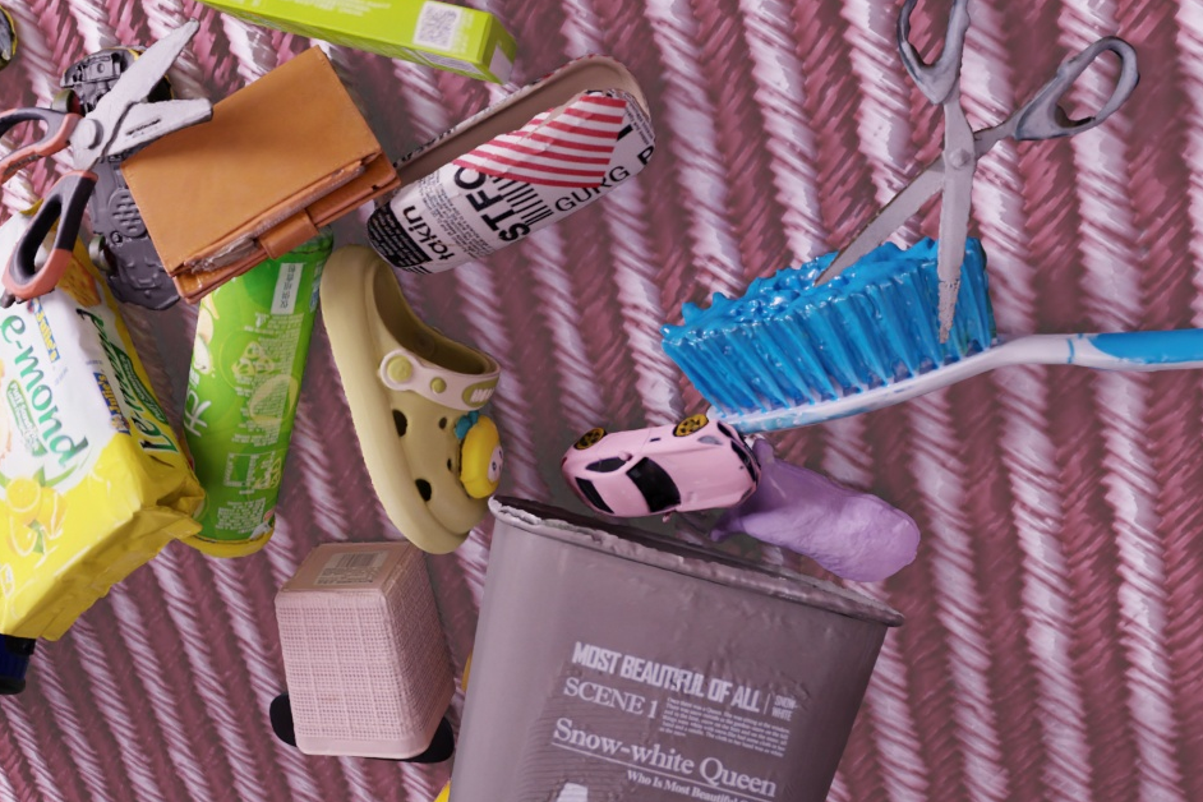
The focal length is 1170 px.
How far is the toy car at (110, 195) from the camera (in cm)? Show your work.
Opposite edges: (117, 46), (125, 303)
Actual size across the line of sight ≈ 15.3 cm
Size in the image = √((125 - 117)² + (303 - 46)²) = 257 px
Distance = focal length · actual size / size in the image = 1170 · 15.3 / 257 = 69.7 cm
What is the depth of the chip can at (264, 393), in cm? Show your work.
Opposite edges: (270, 258), (209, 555)
Actual size across the line of sight ≈ 18.4 cm
Size in the image = √((270 - 209)² + (555 - 258)²) = 303 px
Distance = focal length · actual size / size in the image = 1170 · 18.4 / 303 = 71.0 cm
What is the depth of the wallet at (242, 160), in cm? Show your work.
Opposite edges: (150, 238), (361, 112)
Actual size across the line of sight ≈ 13.2 cm
Size in the image = √((361 - 150)² + (238 - 112)²) = 246 px
Distance = focal length · actual size / size in the image = 1170 · 13.2 / 246 = 62.8 cm
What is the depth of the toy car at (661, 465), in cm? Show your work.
Opposite edges: (564, 475), (754, 455)
Actual size across the line of sight ≈ 10.7 cm
Size in the image = √((754 - 564)² + (475 - 455)²) = 191 px
Distance = focal length · actual size / size in the image = 1170 · 10.7 / 191 = 65.5 cm
